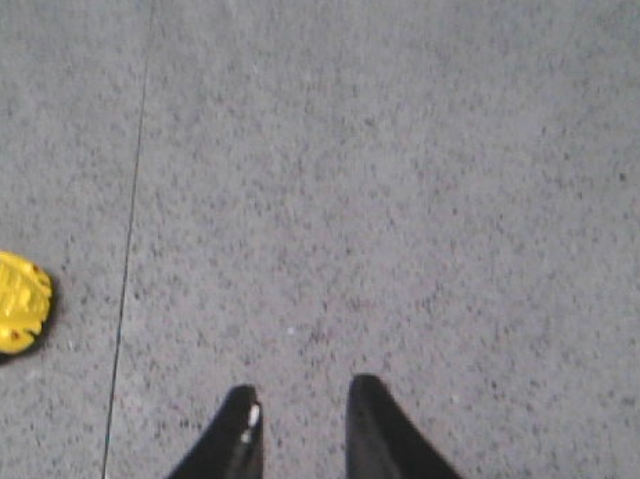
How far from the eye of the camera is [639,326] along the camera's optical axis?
28.4 centimetres

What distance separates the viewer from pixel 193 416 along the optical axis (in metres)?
0.266

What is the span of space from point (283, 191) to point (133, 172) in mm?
80

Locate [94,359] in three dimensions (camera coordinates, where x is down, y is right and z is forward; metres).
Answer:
(0.050, -0.094, 0.284)

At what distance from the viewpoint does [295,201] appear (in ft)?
1.093

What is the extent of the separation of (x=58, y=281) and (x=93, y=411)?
7.0 cm

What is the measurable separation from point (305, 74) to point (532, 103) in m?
0.126

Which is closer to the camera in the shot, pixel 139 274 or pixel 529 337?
pixel 529 337

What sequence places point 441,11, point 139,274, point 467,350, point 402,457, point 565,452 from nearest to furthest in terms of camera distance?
1. point 402,457
2. point 565,452
3. point 467,350
4. point 139,274
5. point 441,11

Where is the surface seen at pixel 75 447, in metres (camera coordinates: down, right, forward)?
(0.080, -0.094, 0.260)

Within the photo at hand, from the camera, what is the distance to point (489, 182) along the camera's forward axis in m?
0.336

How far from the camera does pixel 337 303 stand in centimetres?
29.6

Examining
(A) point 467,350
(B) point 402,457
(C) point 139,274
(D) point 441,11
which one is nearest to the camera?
(B) point 402,457

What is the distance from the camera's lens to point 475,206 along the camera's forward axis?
32.7 cm

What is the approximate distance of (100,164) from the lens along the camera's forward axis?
0.355 m

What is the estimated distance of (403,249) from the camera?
1.026ft

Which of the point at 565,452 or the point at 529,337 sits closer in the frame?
the point at 565,452

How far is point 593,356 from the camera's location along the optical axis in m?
0.276

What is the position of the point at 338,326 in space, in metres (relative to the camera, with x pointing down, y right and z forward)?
(0.037, 0.008, 0.289)

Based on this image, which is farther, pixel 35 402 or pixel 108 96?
pixel 108 96

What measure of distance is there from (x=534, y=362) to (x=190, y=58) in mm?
261

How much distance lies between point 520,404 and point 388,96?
0.187 meters

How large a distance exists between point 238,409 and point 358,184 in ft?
0.805
